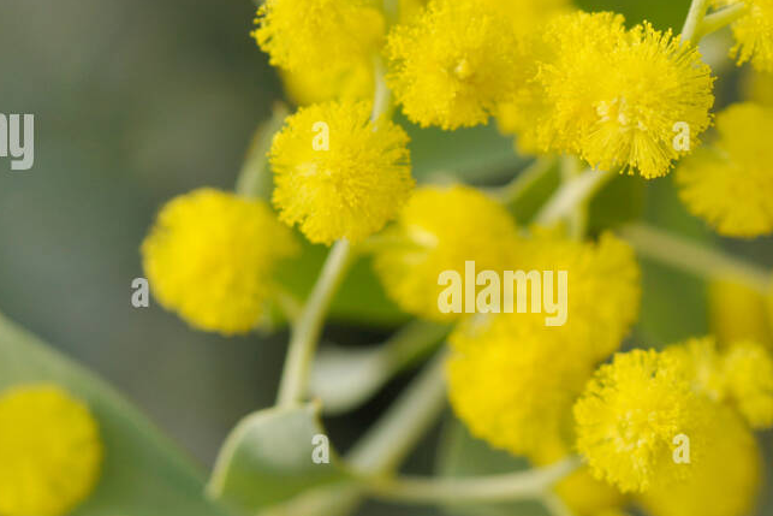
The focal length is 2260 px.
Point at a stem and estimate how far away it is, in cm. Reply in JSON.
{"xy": [310, 325], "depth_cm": 16.1}
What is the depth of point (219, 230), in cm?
16.1
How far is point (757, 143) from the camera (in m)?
0.158
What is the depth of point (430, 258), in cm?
15.9
